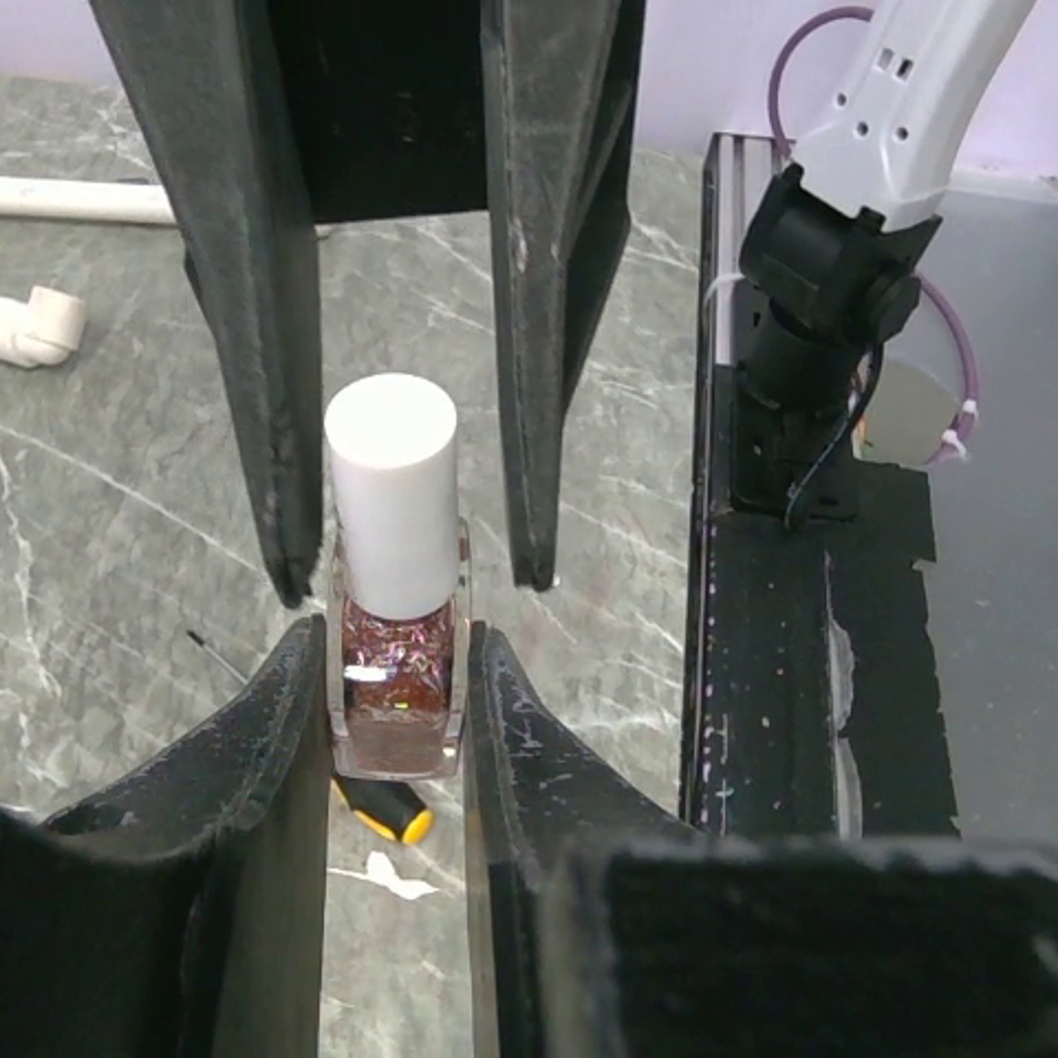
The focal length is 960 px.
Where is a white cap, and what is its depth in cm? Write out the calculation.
Location: (391, 419)
Opposite edges: (335, 497), (454, 494)
Size in pixels = sqrt((454 - 335)**2 + (497 - 494)**2) = 119 px
True size ~ 1.4 cm
Depth = focal length * true size / size in pixels = 960 * 1.4 / 119 = 11.3 cm
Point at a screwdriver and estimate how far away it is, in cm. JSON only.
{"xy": [391, 810], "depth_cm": 41.1}
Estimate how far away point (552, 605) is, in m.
0.500
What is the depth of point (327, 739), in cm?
12.1
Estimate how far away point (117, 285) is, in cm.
64.6
